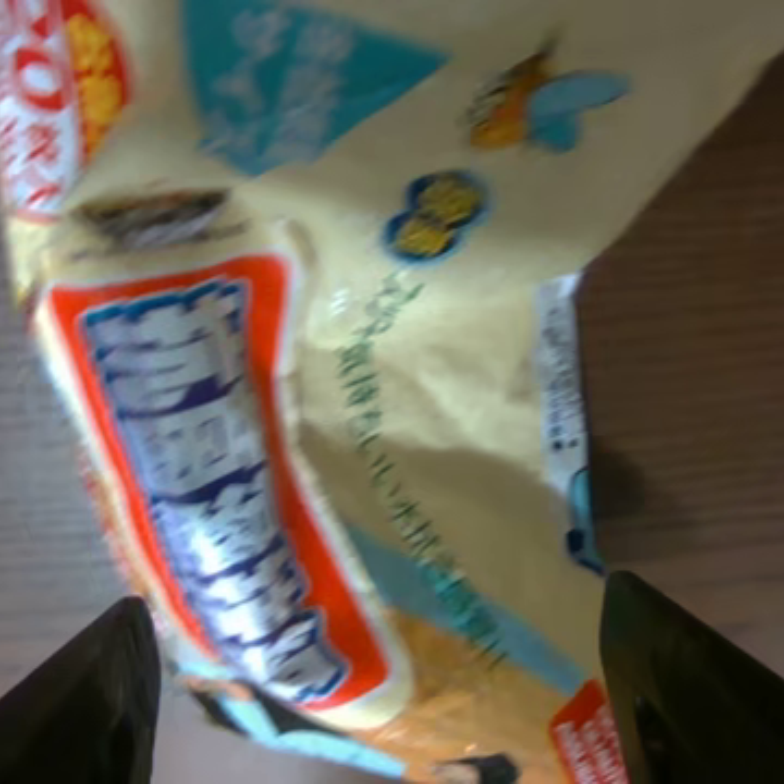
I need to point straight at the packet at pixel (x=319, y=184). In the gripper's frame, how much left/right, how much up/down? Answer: The alignment correction needed for the packet at pixel (x=319, y=184) in the gripper's frame is 0.6 cm left and 5.6 cm up.
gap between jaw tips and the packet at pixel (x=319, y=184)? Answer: From the fingertips, the distance to the packet at pixel (x=319, y=184) comes to 6.3 cm.
